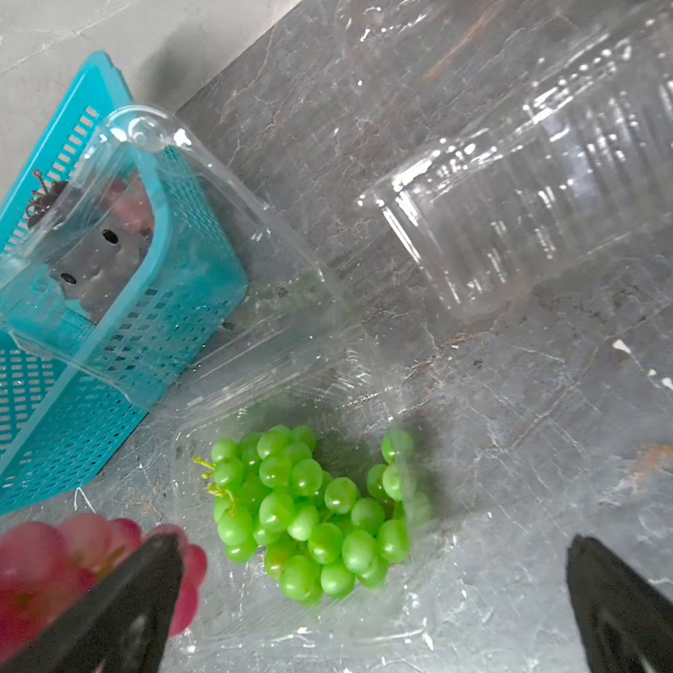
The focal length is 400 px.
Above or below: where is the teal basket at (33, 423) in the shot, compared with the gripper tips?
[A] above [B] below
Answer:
A
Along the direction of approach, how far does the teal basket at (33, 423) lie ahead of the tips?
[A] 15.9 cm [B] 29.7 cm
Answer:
A
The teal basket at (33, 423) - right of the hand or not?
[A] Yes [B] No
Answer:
B
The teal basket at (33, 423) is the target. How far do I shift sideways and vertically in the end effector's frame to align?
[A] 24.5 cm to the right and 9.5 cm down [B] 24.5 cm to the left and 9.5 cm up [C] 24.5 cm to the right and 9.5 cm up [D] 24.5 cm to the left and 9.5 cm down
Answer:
D
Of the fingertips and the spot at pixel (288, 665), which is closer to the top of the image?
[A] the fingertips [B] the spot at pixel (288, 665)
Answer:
A
